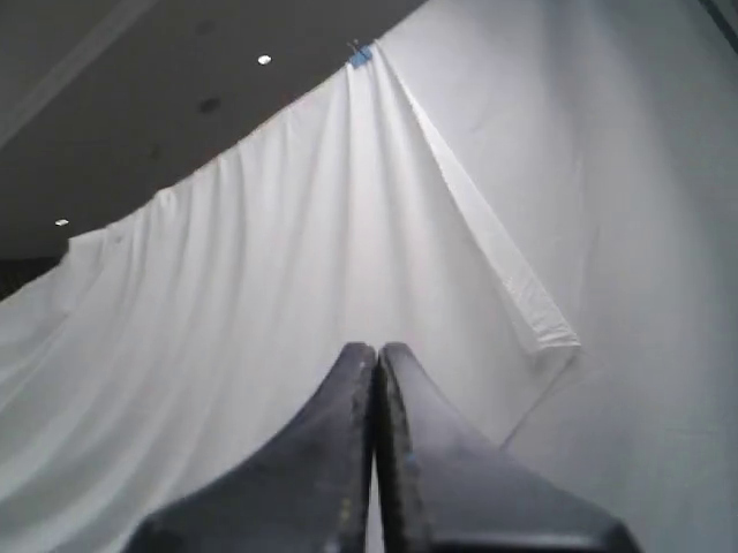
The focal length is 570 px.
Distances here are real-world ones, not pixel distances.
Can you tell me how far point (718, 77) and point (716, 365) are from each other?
521mm

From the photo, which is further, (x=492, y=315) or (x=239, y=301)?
(x=239, y=301)

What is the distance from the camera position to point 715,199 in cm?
102.9

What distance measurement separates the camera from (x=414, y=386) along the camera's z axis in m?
0.099

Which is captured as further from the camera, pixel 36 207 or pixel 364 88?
pixel 36 207

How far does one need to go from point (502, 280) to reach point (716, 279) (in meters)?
0.369

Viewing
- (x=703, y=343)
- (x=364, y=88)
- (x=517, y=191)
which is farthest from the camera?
(x=364, y=88)

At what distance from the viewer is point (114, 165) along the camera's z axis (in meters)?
2.823

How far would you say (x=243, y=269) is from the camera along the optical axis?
1270 millimetres

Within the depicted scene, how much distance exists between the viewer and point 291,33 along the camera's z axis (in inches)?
94.26

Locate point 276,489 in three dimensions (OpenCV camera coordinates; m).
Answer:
(-0.010, 0.026, 0.063)

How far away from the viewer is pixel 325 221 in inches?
49.01

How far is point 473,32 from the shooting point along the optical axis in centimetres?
121.5

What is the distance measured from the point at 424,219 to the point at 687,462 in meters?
0.652

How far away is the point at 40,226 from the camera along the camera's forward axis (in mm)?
3006

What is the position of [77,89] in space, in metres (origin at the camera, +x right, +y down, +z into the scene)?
(-1.204, -0.681, 2.378)

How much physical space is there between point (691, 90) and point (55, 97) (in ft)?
7.503
